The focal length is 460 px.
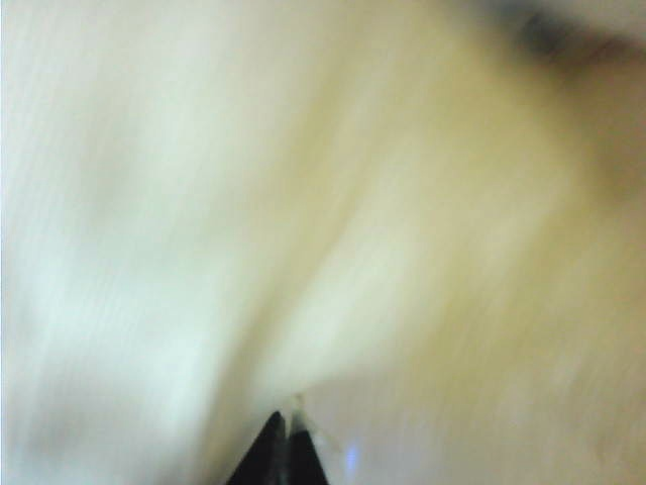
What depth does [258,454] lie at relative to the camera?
80 mm

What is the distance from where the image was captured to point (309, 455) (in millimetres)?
80
